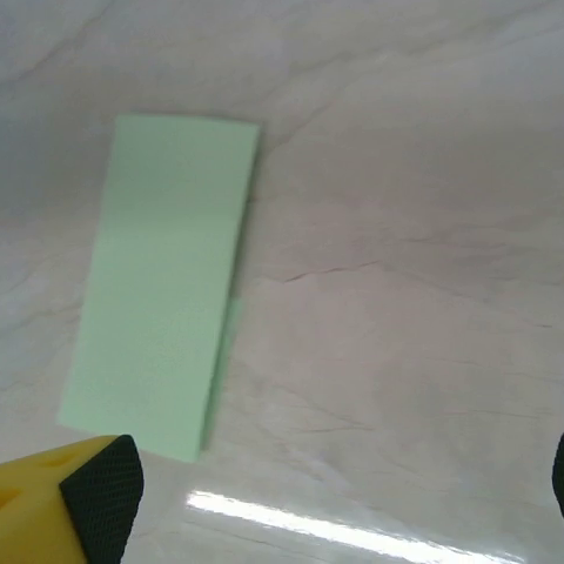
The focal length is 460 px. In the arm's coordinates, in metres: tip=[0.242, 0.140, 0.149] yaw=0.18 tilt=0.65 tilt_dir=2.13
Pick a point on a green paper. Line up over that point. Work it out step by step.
Green paper: at (176, 185)
Where the gripper would land: (425, 392)
Offset right in the image ~ -0.147 m
Offset up in the image ~ 0.123 m
Image right, in the arm's axes = (cos(yaw), sin(yaw)) = (cos(0.18), sin(0.18)) = (0.984, 0.179)
Image up, in the arm's axes = (-sin(yaw), cos(yaw)) = (-0.179, 0.984)
Move = offset right * image right + offset up * image up = -0.147 * (0.984, 0.179) + 0.123 * (-0.179, 0.984) = (-0.167, 0.095) m
New position = tip + move = (0.242, 0.140) + (-0.167, 0.095) = (0.075, 0.235) m
Distance to move = sqrt((-0.167)**2 + 0.095**2) = 0.192 m
Lined up before moving (within 0.02 m)? 0.192 >= 0.02, so no
